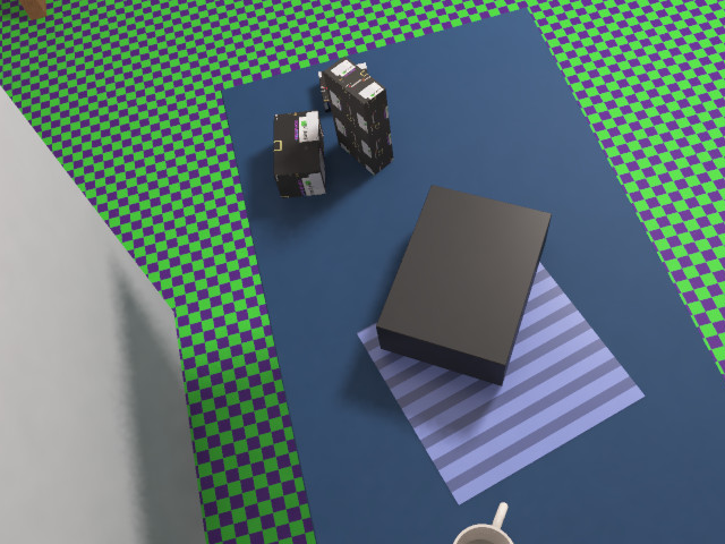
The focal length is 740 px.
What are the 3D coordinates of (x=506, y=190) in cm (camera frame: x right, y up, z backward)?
(22.1, 12.4, -113.8)

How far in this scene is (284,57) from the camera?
2.33 m

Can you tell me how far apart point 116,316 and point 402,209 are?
0.66 m

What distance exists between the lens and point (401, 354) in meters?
1.02

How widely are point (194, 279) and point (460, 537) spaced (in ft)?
4.30

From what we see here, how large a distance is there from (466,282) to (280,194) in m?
0.35

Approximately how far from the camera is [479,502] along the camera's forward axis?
0.93 meters

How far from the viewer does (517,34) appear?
1.29 meters

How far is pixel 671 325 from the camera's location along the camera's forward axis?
1009 mm

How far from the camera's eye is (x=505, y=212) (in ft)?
3.38

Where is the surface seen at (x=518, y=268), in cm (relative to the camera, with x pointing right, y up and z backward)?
(20.6, 0.5, -98.7)

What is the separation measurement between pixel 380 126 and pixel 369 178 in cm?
10.6

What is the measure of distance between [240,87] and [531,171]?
525 millimetres

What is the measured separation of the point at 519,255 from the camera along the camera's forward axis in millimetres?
995

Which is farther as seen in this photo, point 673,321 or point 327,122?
point 327,122

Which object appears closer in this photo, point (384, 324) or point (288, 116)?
point (384, 324)

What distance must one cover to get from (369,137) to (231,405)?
0.94 metres

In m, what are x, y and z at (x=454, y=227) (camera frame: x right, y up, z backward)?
(0.127, 0.062, -1.027)

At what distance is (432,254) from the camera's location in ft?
3.31

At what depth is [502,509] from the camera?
845mm
